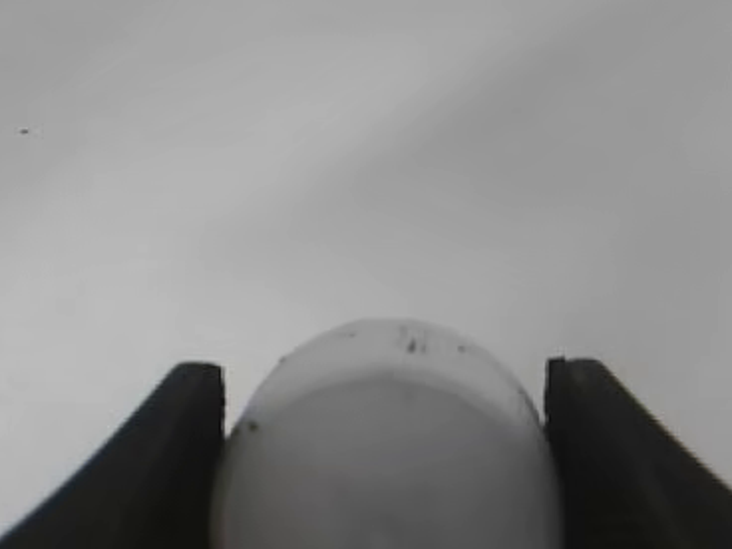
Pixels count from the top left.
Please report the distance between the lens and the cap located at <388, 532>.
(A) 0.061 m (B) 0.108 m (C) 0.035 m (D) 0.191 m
(B)
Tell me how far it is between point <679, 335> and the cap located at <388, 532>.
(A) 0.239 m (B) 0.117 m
(A)
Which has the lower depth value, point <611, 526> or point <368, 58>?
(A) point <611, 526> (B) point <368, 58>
(A)
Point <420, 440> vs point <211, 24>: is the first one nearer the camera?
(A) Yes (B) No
(A)
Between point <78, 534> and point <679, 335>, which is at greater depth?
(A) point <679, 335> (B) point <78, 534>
(A)
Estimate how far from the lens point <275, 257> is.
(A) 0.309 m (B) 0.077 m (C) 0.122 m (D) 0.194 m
(A)
